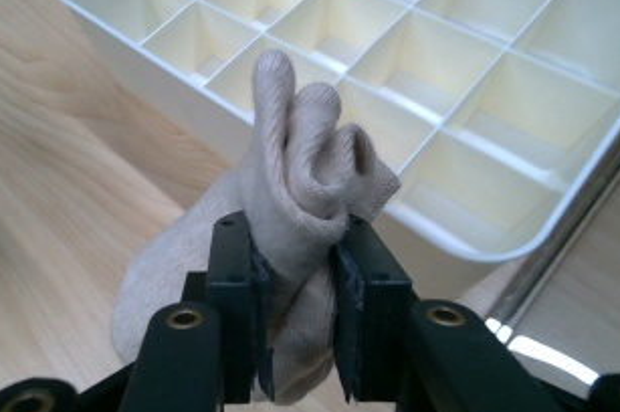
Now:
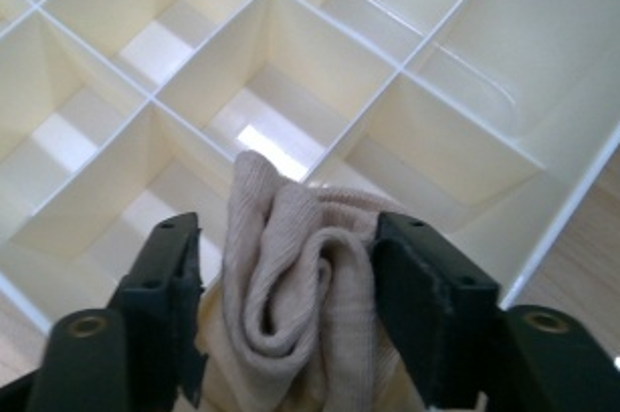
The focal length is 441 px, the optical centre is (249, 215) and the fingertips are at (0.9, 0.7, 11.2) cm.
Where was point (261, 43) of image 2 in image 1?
[398, 55]
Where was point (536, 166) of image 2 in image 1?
[617, 97]
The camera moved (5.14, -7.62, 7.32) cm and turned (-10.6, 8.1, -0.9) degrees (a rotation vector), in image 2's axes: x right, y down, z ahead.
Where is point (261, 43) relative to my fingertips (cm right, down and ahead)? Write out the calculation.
Match in image 1: (398, 55)
Lens distortion: small
With the camera's turn undone = (398, 55) rotated by (10.6, -8.1, 0.9) degrees = (344, -35)
Disparity in x = 344 − 261 = 83 px
Pixels from centre = 344 − 249 = 95 px
Depth = (focal length × move right − pixels from centre × move ahead) / disparity = (441 × 5.14 − 95 × 7.32) / 83 = (2266.74 − 695.4) / 83 = 1571.34 / 83 = 18.9 cm
Right of the camera = (x − centre x) × depth / focal length = (261 − 249) × 18.9 / 441 = 0.5 cm
Down from the camera = (y − centre y) × depth / focal length = (43 − 215) × 18.9 / 441 = -7.4 cm
From the fingertips = (right, down, depth) − fingertips = (0.5, -7.4, 18.9) − (0.9, 0.7, 11.2) = (-0.4, -8.1, 7.7) cm
Between the fingers? no
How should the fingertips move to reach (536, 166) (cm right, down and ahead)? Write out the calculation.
Match in image 1: (617, 97)
Lens distortion: small
With the camera's turn undone = (617, 97) rotated by (10.6, -8.1, 0.9) degrees = (543, 27)
Disparity in y = 27 − 166 = -139 px
Pixels from centre = 27 − 215 = -188 px
Depth = (focal length × move down − pixels from centre × move ahead) / disparity = (441 × (-7.62) − (-188) × 7.32) / (-139) = (-3360.42 − (-1376.16)) / (-139) = -1984.26 / (-139) = 14.3 cm
Right of the camera = (x − centre x) × depth / focal length = (536 − 249) × 14.3 / 441 = 9.3 cm
Down from the camera = (y − centre y) × depth / focal length = (166 − 215) × 14.3 / 441 = -1.6 cm
From the fingertips = (right, down, depth) − fingertips = (9.3, -1.6, 14.3) − (0.9, 0.7, 11.2) = (8.4, -2.3, 3.1) cm
Between the fingers? no
